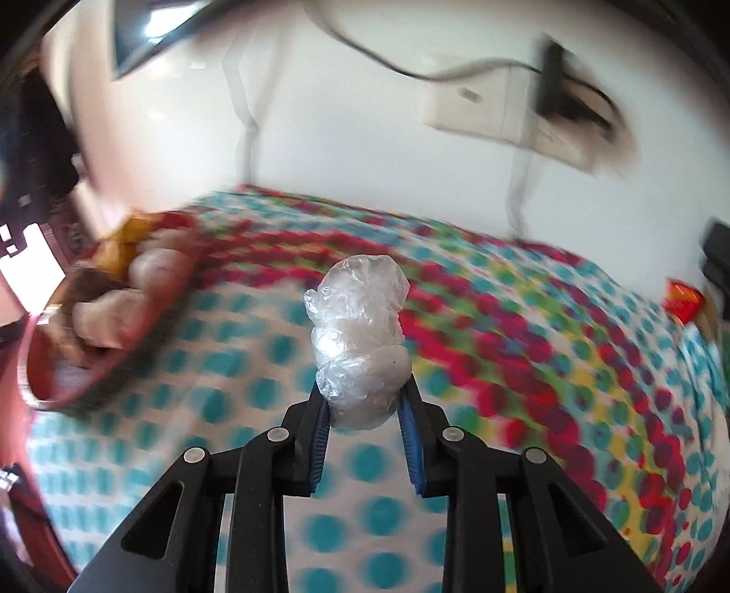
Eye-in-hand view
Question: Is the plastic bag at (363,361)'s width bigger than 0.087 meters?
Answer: No.

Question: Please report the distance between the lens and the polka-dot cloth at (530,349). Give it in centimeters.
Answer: 19.5 centimeters.

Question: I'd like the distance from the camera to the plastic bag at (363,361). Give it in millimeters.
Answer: 98 millimeters.

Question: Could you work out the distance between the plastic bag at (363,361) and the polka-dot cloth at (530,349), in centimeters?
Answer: 16.5 centimeters.

